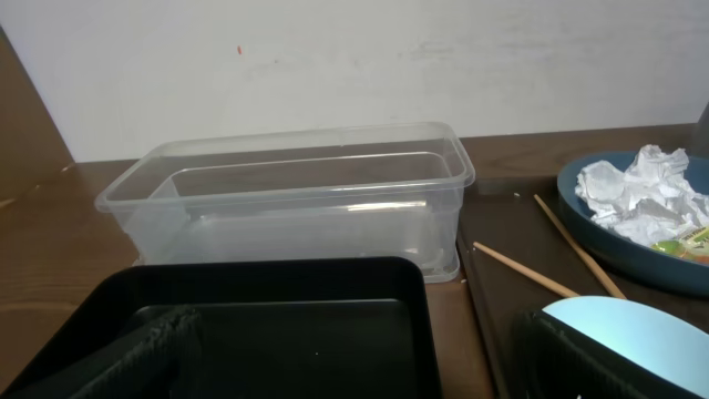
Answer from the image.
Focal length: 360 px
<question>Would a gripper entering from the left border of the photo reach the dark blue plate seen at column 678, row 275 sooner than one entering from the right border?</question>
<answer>No</answer>
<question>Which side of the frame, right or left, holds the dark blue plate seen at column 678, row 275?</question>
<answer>Right</answer>
